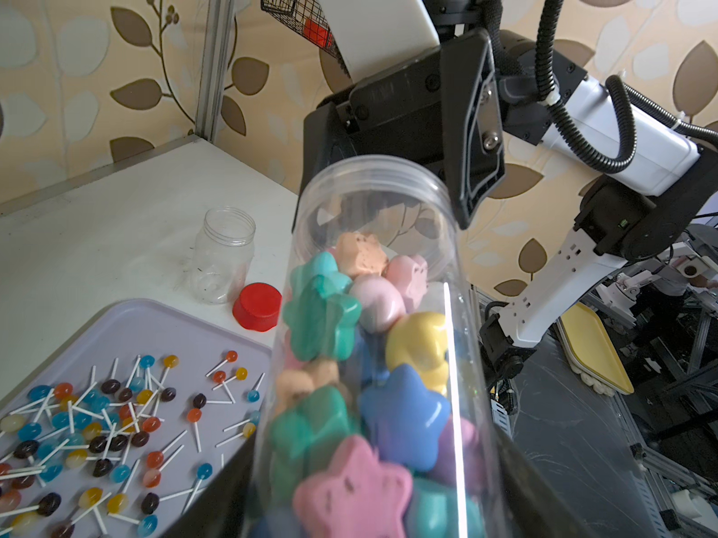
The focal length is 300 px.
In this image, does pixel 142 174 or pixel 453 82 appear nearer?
pixel 453 82

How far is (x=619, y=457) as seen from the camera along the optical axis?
2.046ft

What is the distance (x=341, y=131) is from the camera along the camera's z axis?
0.582ft

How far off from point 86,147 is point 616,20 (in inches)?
36.76

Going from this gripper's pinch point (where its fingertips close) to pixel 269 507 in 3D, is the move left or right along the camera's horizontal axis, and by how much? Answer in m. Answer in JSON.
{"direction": "left", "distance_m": 0.026}

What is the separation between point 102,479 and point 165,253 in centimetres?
29.3

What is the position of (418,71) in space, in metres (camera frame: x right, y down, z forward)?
(0.031, -0.094, 0.150)

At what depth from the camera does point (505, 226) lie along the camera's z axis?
737 millimetres

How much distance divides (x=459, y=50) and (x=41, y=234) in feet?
1.841

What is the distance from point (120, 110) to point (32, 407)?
1.545 ft

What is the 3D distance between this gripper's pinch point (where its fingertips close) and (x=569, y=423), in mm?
753

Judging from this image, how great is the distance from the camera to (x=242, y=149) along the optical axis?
80.9cm

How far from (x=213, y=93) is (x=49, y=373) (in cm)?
62.9

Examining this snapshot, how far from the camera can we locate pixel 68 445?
301mm

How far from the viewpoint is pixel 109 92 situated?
526 mm

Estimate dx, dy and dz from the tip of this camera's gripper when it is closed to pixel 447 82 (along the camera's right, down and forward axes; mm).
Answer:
(33, -129, 38)

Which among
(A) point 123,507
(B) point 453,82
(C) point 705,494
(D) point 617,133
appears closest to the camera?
(B) point 453,82

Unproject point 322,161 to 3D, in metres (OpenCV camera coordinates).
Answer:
(-0.018, -0.051, 0.155)

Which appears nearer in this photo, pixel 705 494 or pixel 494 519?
pixel 494 519

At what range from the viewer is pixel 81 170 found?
547 mm

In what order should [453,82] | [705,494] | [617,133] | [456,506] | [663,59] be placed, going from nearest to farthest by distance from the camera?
[456,506] → [453,82] → [617,133] → [663,59] → [705,494]

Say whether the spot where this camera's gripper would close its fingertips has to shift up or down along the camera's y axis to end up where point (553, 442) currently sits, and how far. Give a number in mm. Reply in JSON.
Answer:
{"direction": "down", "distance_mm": 274}

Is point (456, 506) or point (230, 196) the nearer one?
point (456, 506)

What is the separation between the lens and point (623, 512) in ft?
1.726

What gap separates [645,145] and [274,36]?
695mm

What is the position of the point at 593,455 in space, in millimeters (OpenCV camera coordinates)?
(490, 366, 592)

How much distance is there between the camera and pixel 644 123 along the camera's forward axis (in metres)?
0.263
